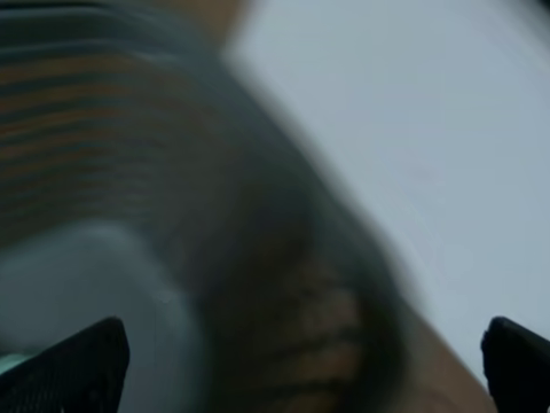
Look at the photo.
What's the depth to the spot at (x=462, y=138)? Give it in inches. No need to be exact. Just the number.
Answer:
18
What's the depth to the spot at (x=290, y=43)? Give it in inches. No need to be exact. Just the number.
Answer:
23
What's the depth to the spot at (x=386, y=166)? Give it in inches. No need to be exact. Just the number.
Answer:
21
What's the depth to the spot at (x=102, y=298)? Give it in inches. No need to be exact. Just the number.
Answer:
15
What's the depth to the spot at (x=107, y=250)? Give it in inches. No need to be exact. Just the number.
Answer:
16
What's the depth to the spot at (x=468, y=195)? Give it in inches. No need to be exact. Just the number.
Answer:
19
